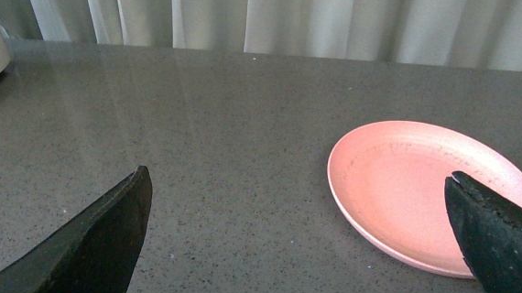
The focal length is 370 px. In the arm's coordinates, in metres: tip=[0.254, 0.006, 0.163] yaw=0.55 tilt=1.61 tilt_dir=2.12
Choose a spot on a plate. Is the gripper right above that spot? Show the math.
Plate: at (398, 187)
Going straight down, the gripper lands: below the image
Offset right in the image ≈ 0.158 m
Offset up in the image ≈ 0.250 m
Image right, in the arm's axes = (cos(yaw), sin(yaw)) = (cos(0.55), sin(0.55)) = (0.853, 0.523)
Image up, in the arm's axes = (-sin(yaw), cos(yaw)) = (-0.523, 0.853)
Move = offset right · image right + offset up · image up = 0.158 · (0.853, 0.523) + 0.250 · (-0.523, 0.853) = (0.004, 0.296) m
Target = tip + move = (0.254, 0.006) + (0.004, 0.296) = (0.258, 0.302) m
Length of the move = √(0.004² + 0.296²) = 0.296 m
Lined up (within 0.02 m)? 0.296 ≥ 0.02, so no
